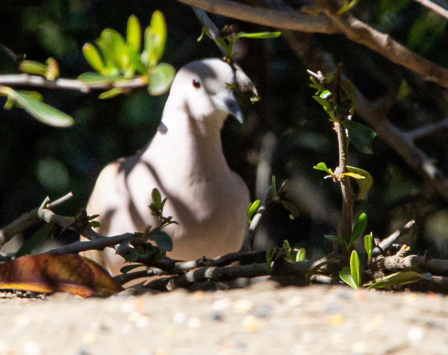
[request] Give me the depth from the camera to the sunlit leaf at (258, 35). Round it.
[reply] 66 cm.
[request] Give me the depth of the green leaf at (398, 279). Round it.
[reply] 60 cm.
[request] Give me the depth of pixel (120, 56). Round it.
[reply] 56 cm.
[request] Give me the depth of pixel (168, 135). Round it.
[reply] 77 cm.
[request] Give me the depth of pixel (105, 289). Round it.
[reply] 64 cm.
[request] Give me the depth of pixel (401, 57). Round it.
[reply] 59 cm.
